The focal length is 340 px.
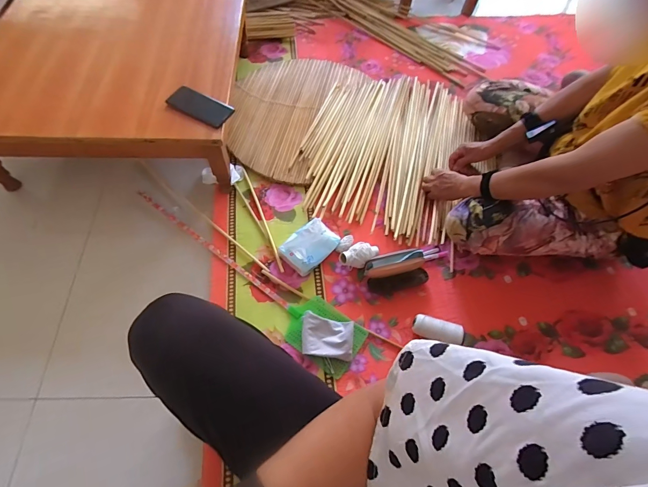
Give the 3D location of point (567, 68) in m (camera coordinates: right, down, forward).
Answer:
(0.902, -0.648, 1.331)

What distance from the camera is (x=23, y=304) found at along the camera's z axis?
947 millimetres

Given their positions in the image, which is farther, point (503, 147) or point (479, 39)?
point (479, 39)

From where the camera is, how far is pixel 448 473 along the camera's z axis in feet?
0.742

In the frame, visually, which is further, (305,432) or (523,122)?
(523,122)

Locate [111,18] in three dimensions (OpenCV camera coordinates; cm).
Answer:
(-61.7, -65.2, 98.0)

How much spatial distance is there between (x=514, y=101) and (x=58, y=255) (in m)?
1.420

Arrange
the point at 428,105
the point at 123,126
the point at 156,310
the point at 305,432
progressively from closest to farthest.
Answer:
the point at 305,432 < the point at 156,310 < the point at 123,126 < the point at 428,105

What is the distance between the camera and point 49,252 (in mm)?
989

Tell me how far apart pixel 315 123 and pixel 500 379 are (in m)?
1.018

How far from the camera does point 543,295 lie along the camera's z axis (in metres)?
0.922

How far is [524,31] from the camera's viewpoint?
1497 mm

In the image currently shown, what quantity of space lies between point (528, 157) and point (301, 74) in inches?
30.77

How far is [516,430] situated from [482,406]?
0.027m

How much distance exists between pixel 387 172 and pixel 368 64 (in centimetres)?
51.4

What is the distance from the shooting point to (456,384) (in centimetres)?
24.1

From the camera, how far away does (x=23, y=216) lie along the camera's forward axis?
0.951 meters

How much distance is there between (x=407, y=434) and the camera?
0.871ft

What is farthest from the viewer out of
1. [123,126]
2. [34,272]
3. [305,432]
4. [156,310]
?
[34,272]

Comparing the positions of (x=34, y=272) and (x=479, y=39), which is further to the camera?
(x=479, y=39)

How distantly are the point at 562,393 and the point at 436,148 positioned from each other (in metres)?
1.039

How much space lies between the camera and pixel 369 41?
4.419 feet

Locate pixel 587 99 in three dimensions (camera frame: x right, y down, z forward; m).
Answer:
(0.608, -0.333, 0.832)
